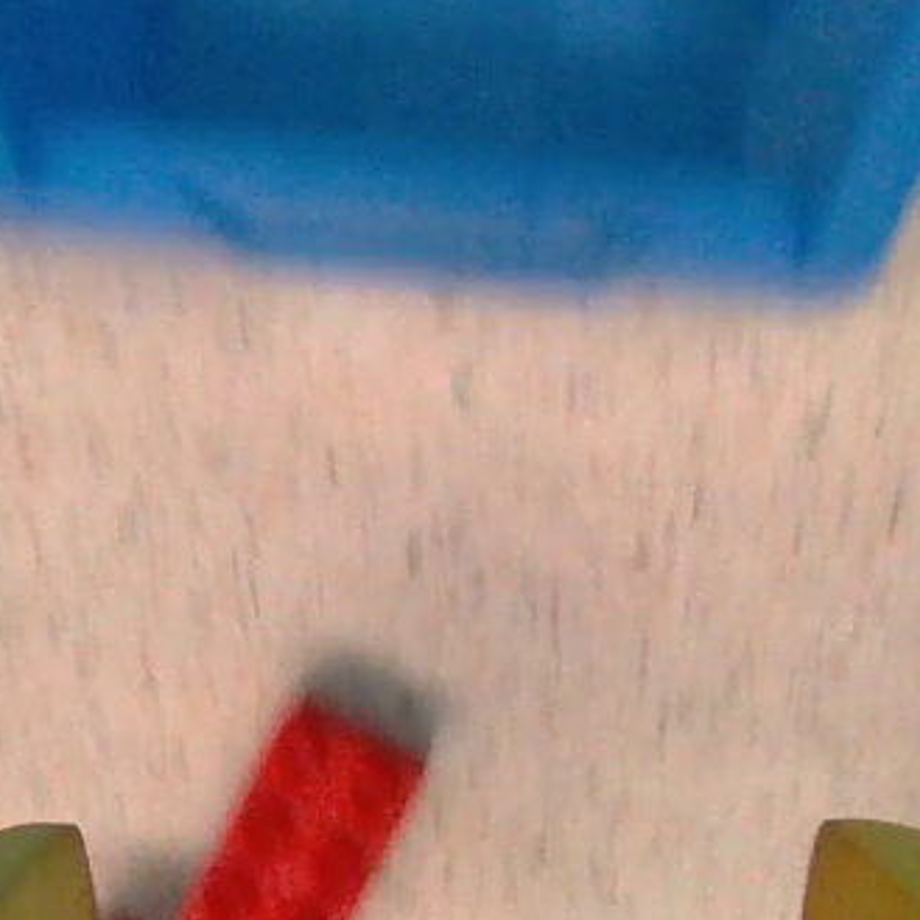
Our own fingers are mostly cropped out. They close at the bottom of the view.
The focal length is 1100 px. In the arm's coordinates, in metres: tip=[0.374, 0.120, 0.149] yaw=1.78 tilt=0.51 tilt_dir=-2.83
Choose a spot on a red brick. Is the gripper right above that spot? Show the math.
Red brick: pixel (295, 873)
Where the gripper would land: (483, 666)
Error right in the picture ≈ -0.037 m
Error up in the picture ≈ -0.038 m
Picture right, in the arm's axes = (cos(yaw), sin(yaw)) = (cos(1.78), sin(1.78)) = (-0.208, 0.978)
Picture up, in the arm's axes = (-sin(yaw), cos(yaw)) = (-0.978, -0.208)
Move = error right * picture right + error up * picture up = -0.037 * (-0.208, 0.978) + (-0.038) * (-0.978, -0.208) = (0.045, -0.028) m
New position = tip + move = (0.374, 0.120) + (0.045, -0.028) = (0.419, 0.092) m
Distance to move = sqrt(0.045^2 + (-0.028)^2) = 0.053 m
Lined up (within 0.02 m)? 0.053 >= 0.02, so no
